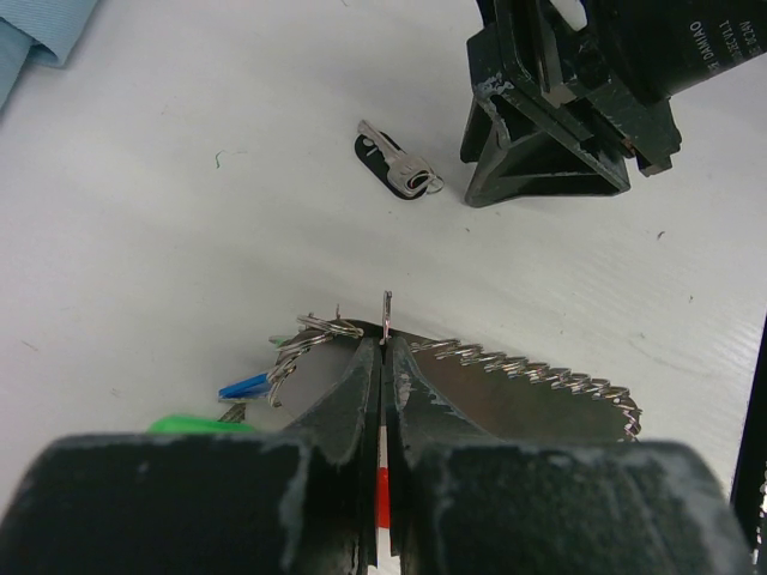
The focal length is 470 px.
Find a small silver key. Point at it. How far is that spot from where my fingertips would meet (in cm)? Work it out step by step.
Where the fingertips would meet: at (383, 347), depth: about 14.9 cm
Small silver key: at (411, 174), depth: about 25.2 cm
Forward = object depth - fingertip depth = 25.2 - 14.9 = 10.3 cm
Right of the fingertips: about 1.4 cm
Down from the fingertips: about -8.0 cm
Straight-line distance = sqrt(forward^2 + right^2 + down^2) = sqrt(10.3^2 + 1.4^2 + (-8.0)^2) = 13.1 cm
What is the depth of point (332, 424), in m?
0.08
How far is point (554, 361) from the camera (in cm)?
23.4
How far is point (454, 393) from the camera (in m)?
0.22
